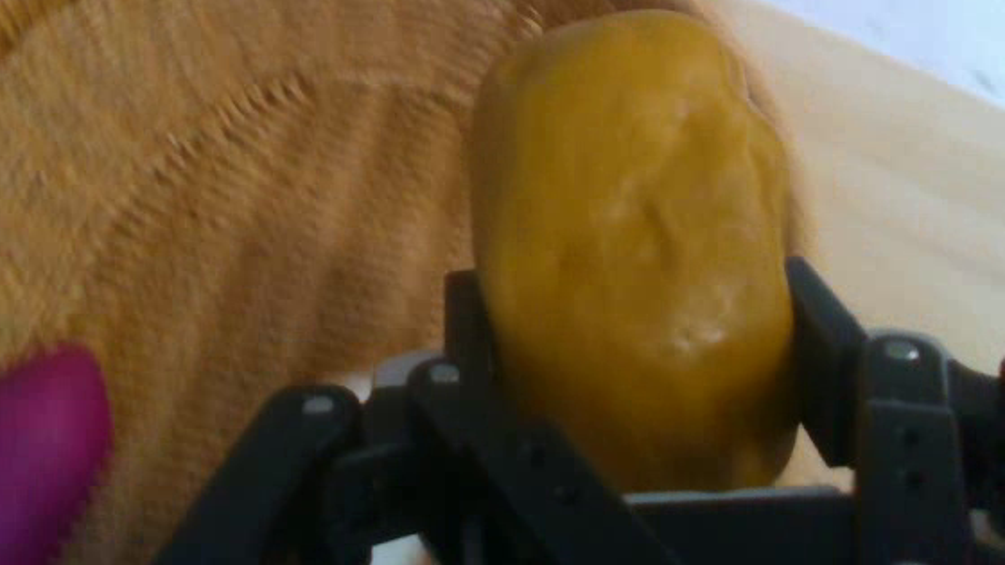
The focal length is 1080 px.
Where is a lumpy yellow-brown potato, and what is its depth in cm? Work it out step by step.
Location: (634, 232)
Edge pixels: (475, 256), (787, 247)
Apparent span = sqrt((787 - 475)^2 + (256 - 247)^2) = 312 px
True span ≈ 4.6 cm
Distance = focal length * true span / apparent span = 1080 * 4.6 / 312 = 15.9 cm
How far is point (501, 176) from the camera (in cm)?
16.7
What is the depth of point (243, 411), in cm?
33.5
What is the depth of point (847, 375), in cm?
14.4
